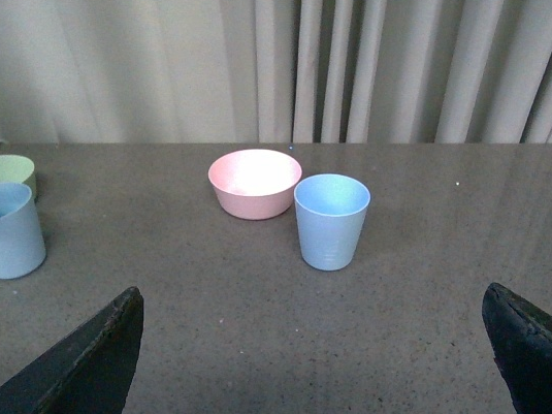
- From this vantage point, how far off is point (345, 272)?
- I'd estimate 441 mm.
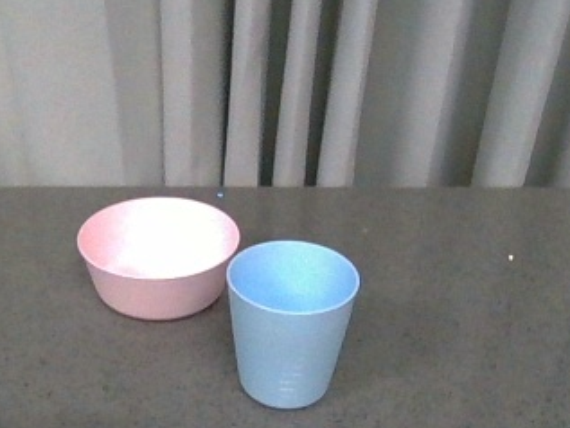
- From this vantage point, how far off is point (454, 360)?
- I'd estimate 493 mm.
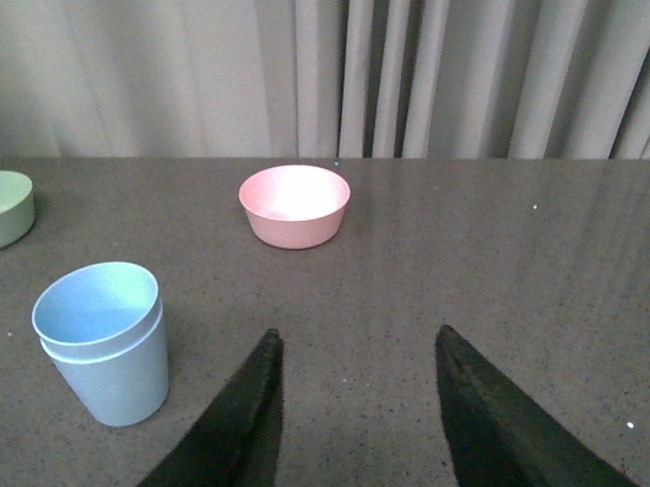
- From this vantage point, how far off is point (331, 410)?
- I'd estimate 355 mm.
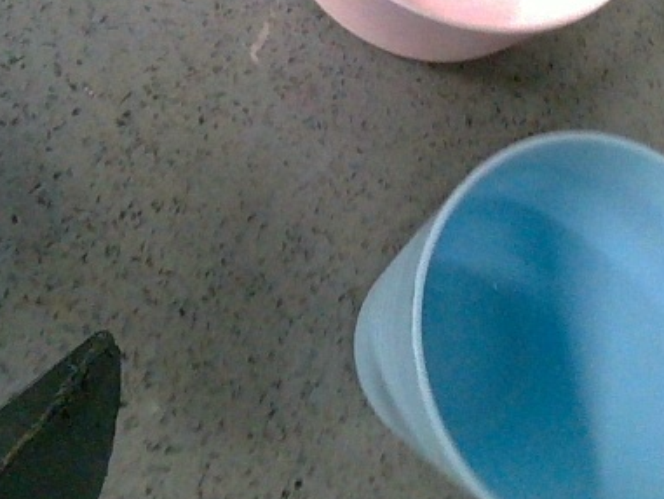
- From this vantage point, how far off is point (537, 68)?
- I'd estimate 230 mm.
